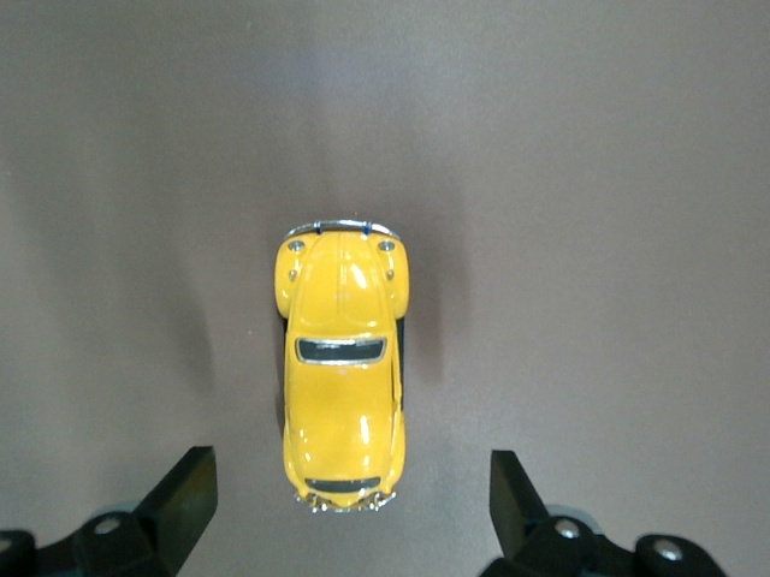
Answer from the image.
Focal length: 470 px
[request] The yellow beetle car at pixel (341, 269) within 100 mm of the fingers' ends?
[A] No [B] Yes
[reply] [B] Yes
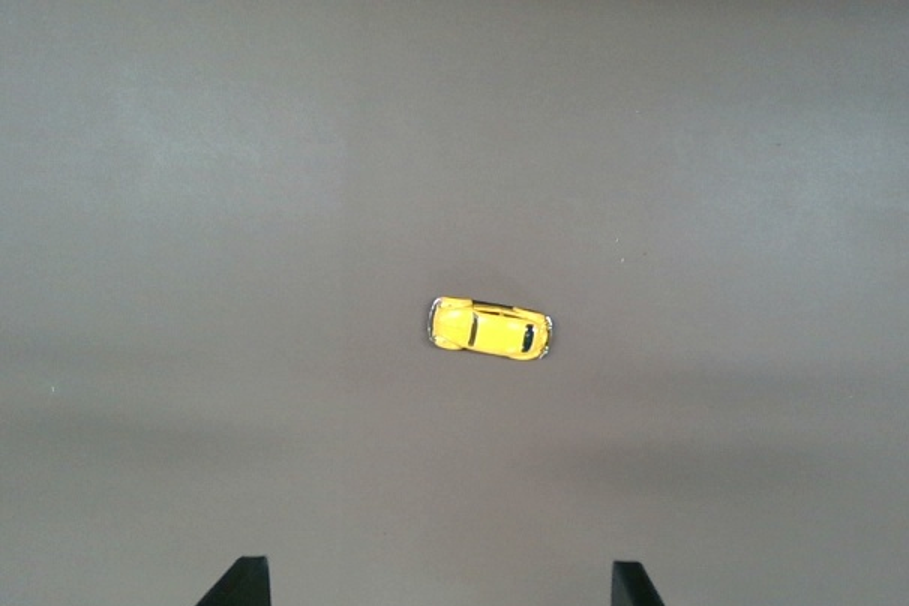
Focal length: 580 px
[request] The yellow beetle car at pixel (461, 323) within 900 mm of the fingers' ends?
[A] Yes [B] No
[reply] [A] Yes
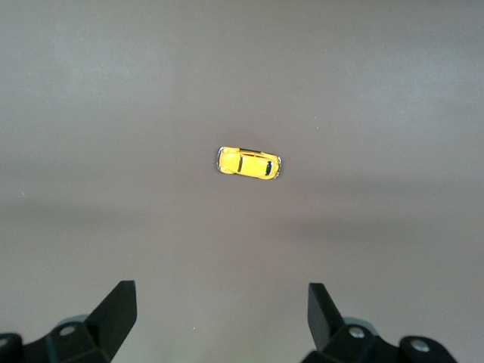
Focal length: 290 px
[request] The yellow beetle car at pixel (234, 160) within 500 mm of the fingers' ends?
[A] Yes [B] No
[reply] [A] Yes
